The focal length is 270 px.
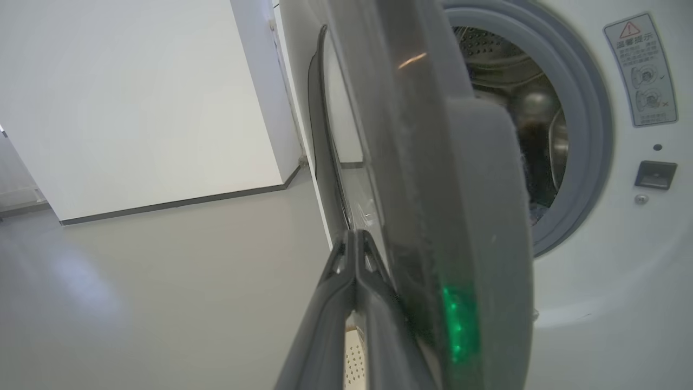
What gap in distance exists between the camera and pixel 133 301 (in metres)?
0.85

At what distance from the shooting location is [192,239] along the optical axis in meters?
1.21

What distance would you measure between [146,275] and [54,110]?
48.74 inches

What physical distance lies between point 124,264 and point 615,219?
149.1cm

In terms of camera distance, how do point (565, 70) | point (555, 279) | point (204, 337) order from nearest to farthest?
point (565, 70) < point (555, 279) < point (204, 337)

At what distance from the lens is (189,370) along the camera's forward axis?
0.60 metres

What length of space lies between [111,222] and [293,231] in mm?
1300

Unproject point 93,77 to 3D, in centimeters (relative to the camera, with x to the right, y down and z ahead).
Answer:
(-133.7, -61.9, 132.6)

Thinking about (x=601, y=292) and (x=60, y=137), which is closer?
(x=601, y=292)

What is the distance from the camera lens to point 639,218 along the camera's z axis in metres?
0.20

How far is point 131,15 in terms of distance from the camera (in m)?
1.22

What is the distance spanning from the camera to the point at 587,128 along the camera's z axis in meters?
0.20

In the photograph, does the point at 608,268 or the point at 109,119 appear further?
the point at 109,119

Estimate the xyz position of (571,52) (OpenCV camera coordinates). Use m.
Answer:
(0.171, -0.108, 0.190)

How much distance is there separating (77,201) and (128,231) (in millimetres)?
590

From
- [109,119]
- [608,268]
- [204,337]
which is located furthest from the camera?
[109,119]

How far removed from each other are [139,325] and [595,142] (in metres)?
1.07

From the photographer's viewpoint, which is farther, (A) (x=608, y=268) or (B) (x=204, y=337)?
(B) (x=204, y=337)

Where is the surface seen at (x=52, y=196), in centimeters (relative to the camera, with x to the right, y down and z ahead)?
(-189.2, 1.6, 160.5)

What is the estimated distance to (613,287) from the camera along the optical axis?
22.6cm

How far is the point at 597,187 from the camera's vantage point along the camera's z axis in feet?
0.70

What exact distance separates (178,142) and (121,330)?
1.06 metres

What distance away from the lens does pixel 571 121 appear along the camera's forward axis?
209 millimetres
